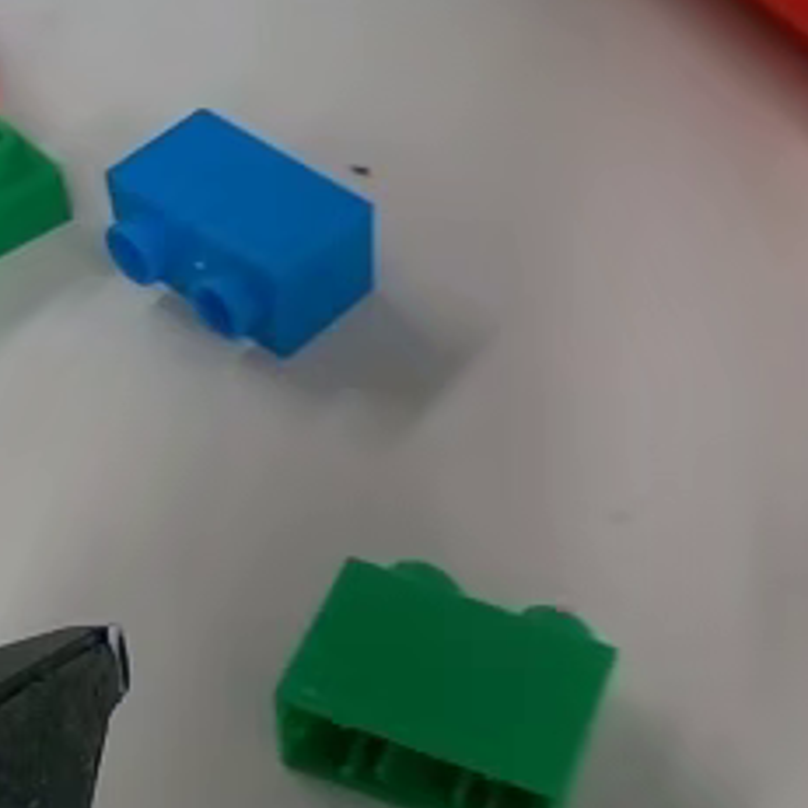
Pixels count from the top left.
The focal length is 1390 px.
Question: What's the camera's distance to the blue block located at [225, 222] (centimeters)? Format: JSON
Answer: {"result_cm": 19.0}

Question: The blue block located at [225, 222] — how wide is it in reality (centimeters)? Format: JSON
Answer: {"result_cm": 2.6}

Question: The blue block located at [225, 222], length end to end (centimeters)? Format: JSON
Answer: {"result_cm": 3.9}

